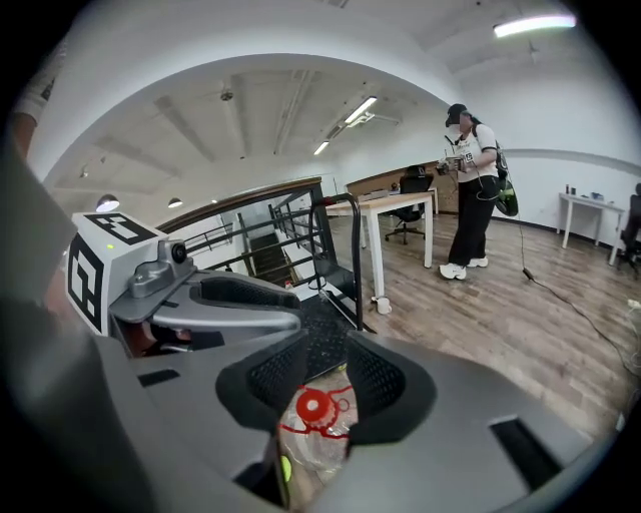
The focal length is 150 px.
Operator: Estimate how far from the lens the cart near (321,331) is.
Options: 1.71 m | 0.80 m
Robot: 0.80 m
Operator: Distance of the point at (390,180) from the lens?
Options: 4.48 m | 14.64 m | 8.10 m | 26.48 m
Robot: 4.48 m
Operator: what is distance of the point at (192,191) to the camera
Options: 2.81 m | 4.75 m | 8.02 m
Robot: 4.75 m
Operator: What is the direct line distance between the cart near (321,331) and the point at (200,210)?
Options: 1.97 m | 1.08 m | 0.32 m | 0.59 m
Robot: 1.08 m
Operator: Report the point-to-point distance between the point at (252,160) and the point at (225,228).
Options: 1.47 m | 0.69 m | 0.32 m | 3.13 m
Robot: 3.13 m
